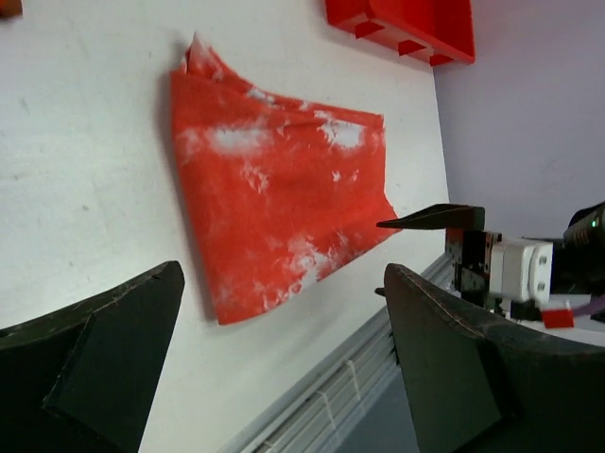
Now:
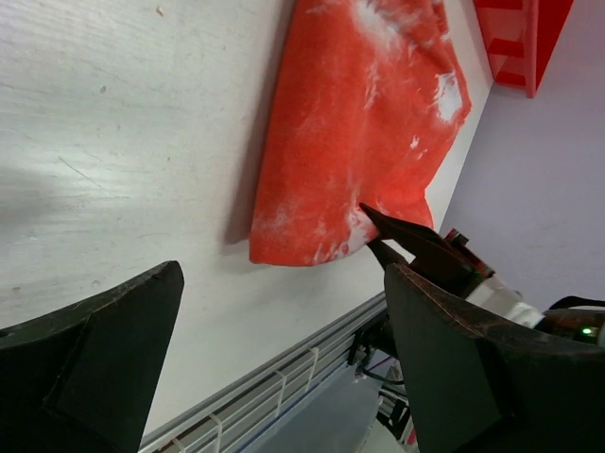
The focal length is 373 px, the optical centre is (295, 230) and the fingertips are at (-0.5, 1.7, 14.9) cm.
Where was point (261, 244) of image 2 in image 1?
[221, 313]
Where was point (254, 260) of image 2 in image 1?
[222, 323]
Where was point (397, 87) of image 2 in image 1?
[285, 159]
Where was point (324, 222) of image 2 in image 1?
[259, 281]
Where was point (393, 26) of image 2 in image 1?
[254, 129]
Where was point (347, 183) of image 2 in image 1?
[270, 246]
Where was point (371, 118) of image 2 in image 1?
[275, 191]
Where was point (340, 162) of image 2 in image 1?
[251, 239]
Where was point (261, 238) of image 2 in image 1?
[219, 309]
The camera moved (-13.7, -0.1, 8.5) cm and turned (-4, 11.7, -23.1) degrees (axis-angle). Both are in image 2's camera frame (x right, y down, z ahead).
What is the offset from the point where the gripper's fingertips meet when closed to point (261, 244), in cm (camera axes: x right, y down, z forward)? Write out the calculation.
In image 1: (221, 313)
Lens distortion: small
With the camera's turn undone = (221, 313) rotated by (4, -11.7, 23.1) degrees = (117, 238)
Parallax in x = 117 − 261 = -144 px
Pixels from centre = 117 − 295 = -178 px
Depth = (focal length × move right − pixels from centre × move ahead) ÷ parallax = (373 × (-13.7) − (-178) × 8.5) ÷ (-144) = (-5110.1 − (-1513)) ÷ (-144) = -3597.1 ÷ (-144) = 25.0 cm
Right of the camera = (x − centre x) × depth ÷ focal length = (261 − 295) × 25.0 ÷ 373 = -2.3 cm
Down from the camera = (y − centre y) × depth ÷ focal length = (244 − 230) × 25.0 ÷ 373 = 0.9 cm
Offset = (right, down, depth) − fingertips = (-2.3, 0.9, 25.0) − (-0.5, 1.7, 14.9) = (-1.8, -0.8, 10.1) cm
Between the fingers? no
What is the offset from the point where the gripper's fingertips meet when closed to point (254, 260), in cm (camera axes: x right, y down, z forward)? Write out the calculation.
In image 1: (222, 323)
Lens distortion: small
With the camera's turn undone = (222, 323) rotated by (4, -11.7, 23.1) degrees = (114, 248)
Parallax in x = 114 − 254 = -140 px
Pixels from centre = 114 − 295 = -181 px
Depth = (focal length × move right − pixels from centre × move ahead) ÷ parallax = (373 × (-13.7) − (-181) × 8.5) ÷ (-140) = (-5110.1 − (-1538.5)) ÷ (-140) = -3571.6 ÷ (-140) = 25.5 cm
Right of the camera = (x − centre x) × depth ÷ focal length = (254 − 295) × 25.5 ÷ 373 = -2.8 cm
Down from the camera = (y − centre y) × depth ÷ focal length = (260 − 230) × 25.5 ÷ 373 = 2.1 cm
Offset = (right, down, depth) − fingertips = (-2.8, 2.1, 25.5) − (-0.5, 1.7, 14.9) = (-2.3, 0.4, 10.6) cm
Between the fingers? no
